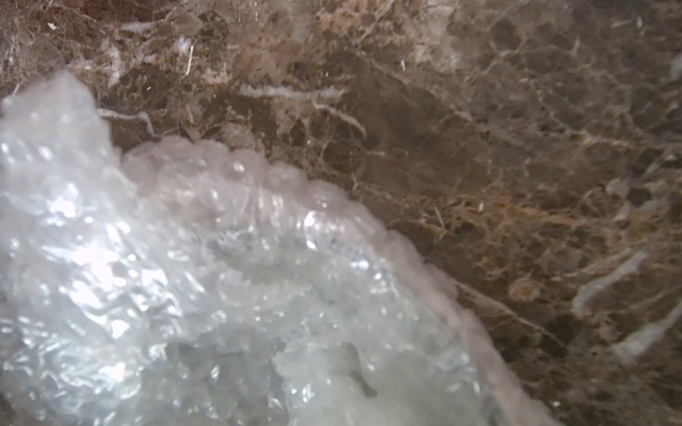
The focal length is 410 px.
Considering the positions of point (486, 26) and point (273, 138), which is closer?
point (486, 26)

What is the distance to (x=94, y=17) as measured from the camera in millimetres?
217

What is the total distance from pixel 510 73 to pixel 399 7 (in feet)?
0.15

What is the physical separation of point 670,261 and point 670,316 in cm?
1.4

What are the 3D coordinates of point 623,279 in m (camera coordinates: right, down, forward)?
(0.082, 0.019, 0.121)

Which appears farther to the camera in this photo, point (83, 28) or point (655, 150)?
point (83, 28)

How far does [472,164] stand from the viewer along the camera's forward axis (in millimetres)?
140

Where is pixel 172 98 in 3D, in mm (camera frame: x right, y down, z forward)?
(-78, -48, 191)

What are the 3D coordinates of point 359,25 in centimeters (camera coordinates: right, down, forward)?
(0.6, -6.5, 16.3)

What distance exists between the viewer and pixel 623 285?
12.0 cm

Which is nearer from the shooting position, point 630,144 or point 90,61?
point 630,144

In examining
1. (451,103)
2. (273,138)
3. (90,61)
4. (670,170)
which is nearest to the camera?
(670,170)

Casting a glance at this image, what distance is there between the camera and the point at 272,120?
0.558 ft

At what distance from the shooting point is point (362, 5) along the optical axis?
6.45 inches

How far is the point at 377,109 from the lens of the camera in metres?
0.15

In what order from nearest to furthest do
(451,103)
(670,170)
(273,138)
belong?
(670,170)
(451,103)
(273,138)

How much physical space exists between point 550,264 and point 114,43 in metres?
0.22

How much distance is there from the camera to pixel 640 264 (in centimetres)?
12.0

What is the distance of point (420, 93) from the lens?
150 millimetres

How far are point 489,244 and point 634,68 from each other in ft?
0.20

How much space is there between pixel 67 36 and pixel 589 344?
0.894 feet

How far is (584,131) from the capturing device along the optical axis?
0.429ft

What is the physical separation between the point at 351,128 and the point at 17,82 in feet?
0.68
